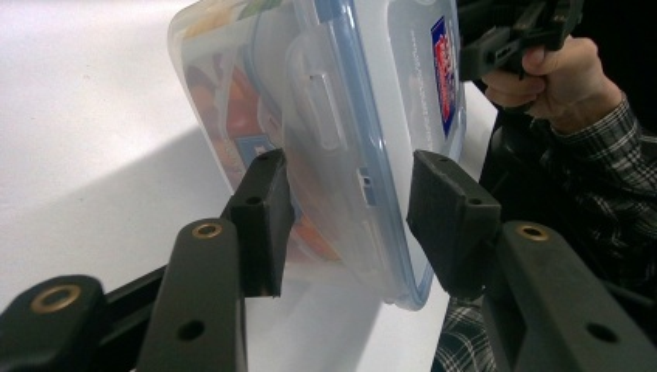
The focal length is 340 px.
Which object lies further away from the lens, point [361, 163] or point [116, 351]? Reply in plain English. -> Of point [361, 163] and point [116, 351], the one sitting further away is point [361, 163].
Which object lies further away from the lens, point [608, 157] or the container at [341, 148]? Reply in plain English. -> Of point [608, 157] and the container at [341, 148], the one sitting further away is point [608, 157].
Which object lies further away from the lens, point [73, 320] or point [321, 115]? Reply in plain English. -> Of point [73, 320] and point [321, 115], the one sitting further away is point [321, 115].
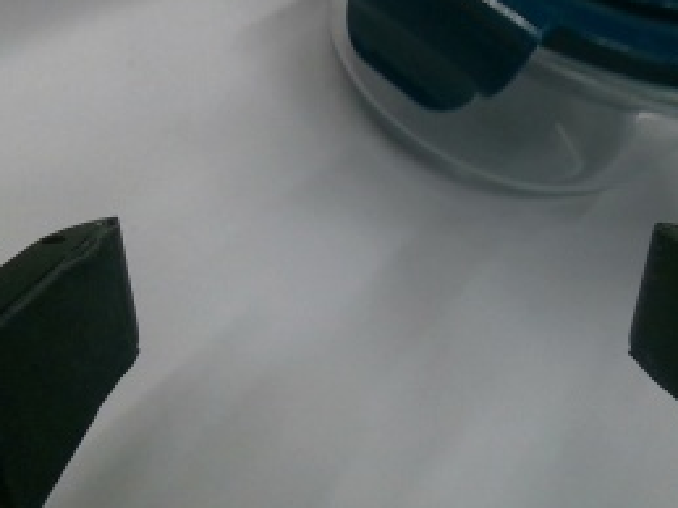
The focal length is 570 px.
Which object lies further away from the lens, the container at [577, 64] or point [35, 268]? Reply in plain English. -> Of the container at [577, 64] and point [35, 268], the one sitting further away is the container at [577, 64].
Which object lies further away from the lens, point [328, 129] or point [574, 415]? Reply in plain English. -> Of point [328, 129] and point [574, 415], the one sitting further away is point [328, 129].
Which object lies further away from the lens, point [564, 208] or point [530, 312]? Reply in plain English. -> Of point [564, 208] and point [530, 312], the one sitting further away is point [564, 208].
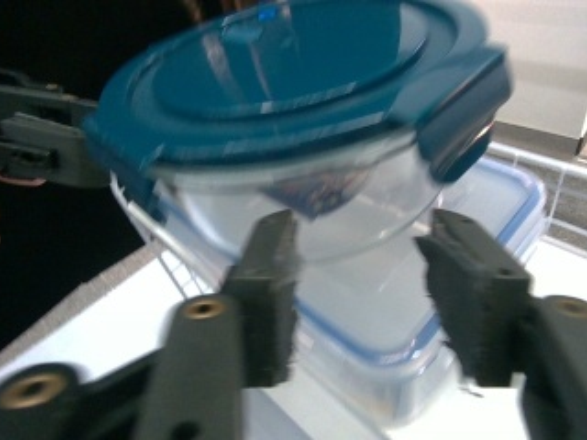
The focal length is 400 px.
Which object lies further away from the lens, point [521, 109] or point [13, 105]? Reply in plain English. -> Of point [521, 109] and point [13, 105], the one sitting further away is point [521, 109].
Which object lies further away from the lens, point [90, 356] or point [532, 406]? Reply in plain English. -> Of point [90, 356] and point [532, 406], the one sitting further away is point [90, 356].
Which object lies further away from the lens, point [529, 365] or point [114, 332]? Reply in plain English. -> Of point [529, 365] and point [114, 332], the one sitting further away is point [114, 332].
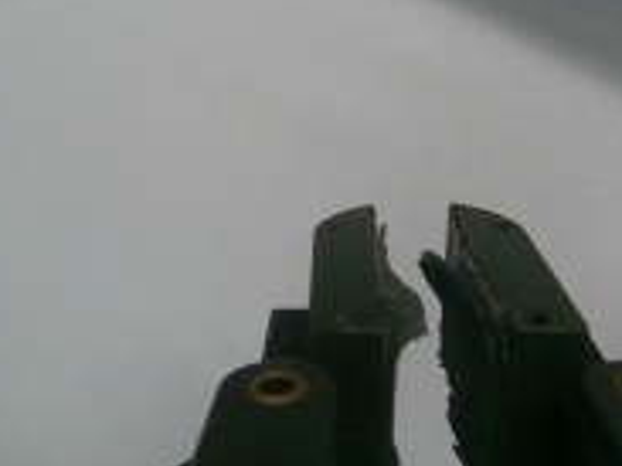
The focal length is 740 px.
Which object lies further away from the lens, point [321, 386] or point [270, 151]? Reply in plain English. -> Of point [321, 386] and point [270, 151], the one sitting further away is point [270, 151].
Which object lies further away from the lens, point [45, 113] or point [433, 215]? Reply in plain English. -> Of point [45, 113] and point [433, 215], the one sitting further away is point [45, 113].
